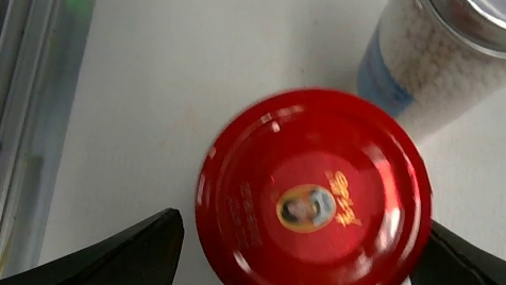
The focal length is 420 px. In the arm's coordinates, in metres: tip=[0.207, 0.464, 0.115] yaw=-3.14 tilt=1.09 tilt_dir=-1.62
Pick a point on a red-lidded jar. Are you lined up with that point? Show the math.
Red-lidded jar: pixel (313, 204)
Spot straight below the gripper: (292, 220)
Offset right in the image ≈ 0.003 m
Offset up in the image ≈ 0.001 m
Image right, in the arm's axes = (cos(yaw), sin(yaw)) = (cos(-3.14), sin(-3.14)) = (-1.000, -0.002)
Image up, in the arm's axes = (-sin(yaw), cos(yaw)) = (0.002, -1.000)
Move = offset right × image right + offset up × image up = 0.003 × (-1.000, -0.002) + 0.001 × (0.002, -1.000) = (-0.003, -0.001) m
Target = tip + move = (0.207, 0.464) + (-0.003, -0.001) = (0.204, 0.463) m
Length of the move = √((-0.003)² + (-0.001)²) = 0.003 m
Lined up (within 0.02 m)? 0.003 < 0.02, so yes
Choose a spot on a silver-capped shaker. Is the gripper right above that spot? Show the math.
Silver-capped shaker: pixel (501, 9)
Spot straight below the gripper: (292, 220)
Offset right in the image ≈ 0.051 m
Offset up in the image ≈ 0.053 m
Image right, in the arm's axes = (cos(yaw), sin(yaw)) = (cos(-3.14), sin(-3.14)) = (-1.000, -0.002)
Image up, in the arm's axes = (-sin(yaw), cos(yaw)) = (0.002, -1.000)
Move = offset right × image right + offset up × image up = 0.051 × (-1.000, -0.002) + 0.053 × (0.002, -1.000) = (-0.051, -0.053) m
Target = tip + move = (0.207, 0.464) + (-0.051, -0.053) = (0.156, 0.411) m
Length of the move = √((-0.051)² + (-0.053)²) = 0.074 m
Lined up (within 0.02 m)? 0.074 ≥ 0.02, so no
